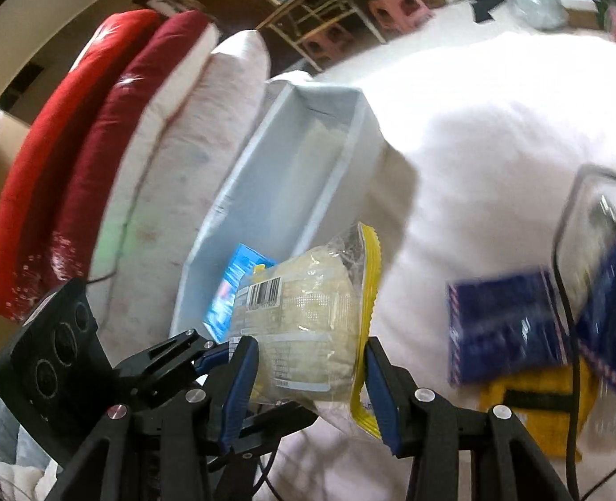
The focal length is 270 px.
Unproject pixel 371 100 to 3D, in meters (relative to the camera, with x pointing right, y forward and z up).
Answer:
(0.108, 0.411, 0.257)

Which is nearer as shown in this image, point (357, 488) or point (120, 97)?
point (357, 488)

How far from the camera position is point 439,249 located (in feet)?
0.734

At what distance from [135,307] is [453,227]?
35.7 centimetres

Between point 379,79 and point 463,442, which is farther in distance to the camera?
point 379,79

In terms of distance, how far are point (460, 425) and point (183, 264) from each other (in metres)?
0.333

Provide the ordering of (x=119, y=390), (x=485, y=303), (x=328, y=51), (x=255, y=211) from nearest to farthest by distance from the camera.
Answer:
(x=119, y=390) < (x=485, y=303) < (x=255, y=211) < (x=328, y=51)

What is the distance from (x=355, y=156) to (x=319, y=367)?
195 mm

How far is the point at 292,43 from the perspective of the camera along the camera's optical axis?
173.4 cm

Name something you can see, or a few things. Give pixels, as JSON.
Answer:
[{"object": "black cable", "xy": [566, 302]}, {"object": "yellow packet", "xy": [530, 414]}]

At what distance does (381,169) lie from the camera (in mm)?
315

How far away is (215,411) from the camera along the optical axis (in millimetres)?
67

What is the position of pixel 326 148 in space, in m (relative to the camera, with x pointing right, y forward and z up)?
(0.025, 0.349, 0.137)

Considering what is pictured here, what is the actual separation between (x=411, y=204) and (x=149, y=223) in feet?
0.999

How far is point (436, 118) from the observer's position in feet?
0.944

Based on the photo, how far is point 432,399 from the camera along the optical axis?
6.9 centimetres

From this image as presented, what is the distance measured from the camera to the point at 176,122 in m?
0.332

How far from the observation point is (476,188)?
0.716ft
